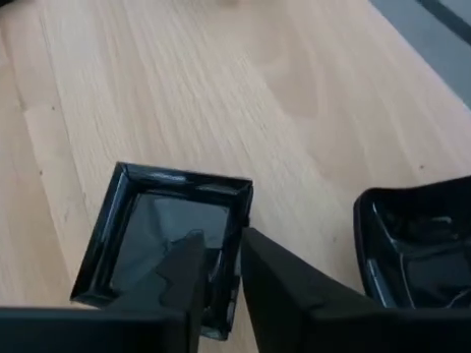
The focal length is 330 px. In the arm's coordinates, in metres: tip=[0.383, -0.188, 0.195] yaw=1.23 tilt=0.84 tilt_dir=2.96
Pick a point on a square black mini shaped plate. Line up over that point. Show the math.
Square black mini shaped plate: pixel (164, 202)
Going straight down, the gripper lands at: (238, 308)
Gap right in the image ≈ -0.025 m
Gap up in the image ≈ 0.025 m
Image right, in the arm's axes = (cos(yaw), sin(yaw)) = (cos(1.23), sin(1.23)) = (0.334, 0.942)
Image up, in the arm's axes = (-sin(yaw), cos(yaw)) = (-0.942, 0.334)
Move = gap right × image right + gap up × image up = -0.025 × (0.334, 0.942) + 0.025 × (-0.942, 0.334) = (-0.032, -0.015) m
Goal = tip + move = (0.383, -0.188) + (-0.032, -0.015) = (0.351, -0.203) m
Length of the move = √((-0.032)² + (-0.015)²) = 0.035 m
Lined up before the move (within 0.02 m)? 0.035 ≥ 0.02, so no
